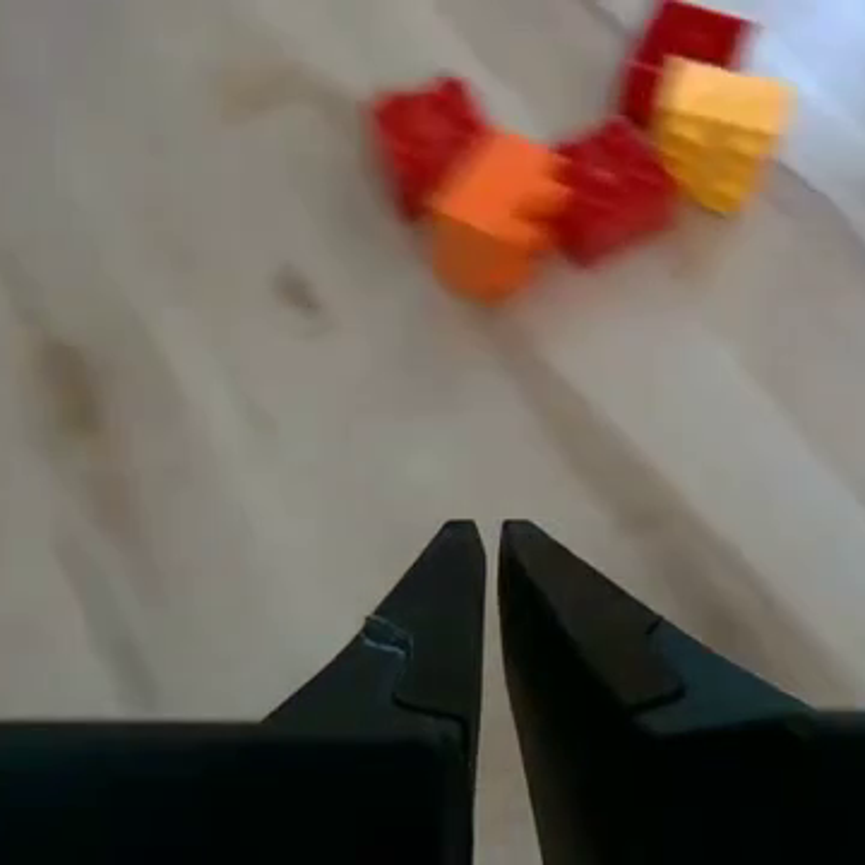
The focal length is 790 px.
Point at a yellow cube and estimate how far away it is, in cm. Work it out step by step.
Position in the image: (724, 109)
Edges: (655, 124), (772, 152)
Size in pixels = sqrt((772 - 655)^2 + (152 - 124)^2) = 120 px
True size ≈ 3.2 cm
Depth = focal length * true size / size in pixels = 790 * 3.2 / 120 = 21.1 cm
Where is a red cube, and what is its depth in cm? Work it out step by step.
Position in the image: (428, 123)
Edges: (383, 162), (485, 125)
Size in pixels = sqrt((485 - 383)^2 + (162 - 125)^2) = 109 px
True size ≈ 3.1 cm
Depth = focal length * true size / size in pixels = 790 * 3.1 / 109 = 22.5 cm
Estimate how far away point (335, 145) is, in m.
0.25
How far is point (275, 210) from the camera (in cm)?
23.7
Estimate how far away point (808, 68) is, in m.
0.26
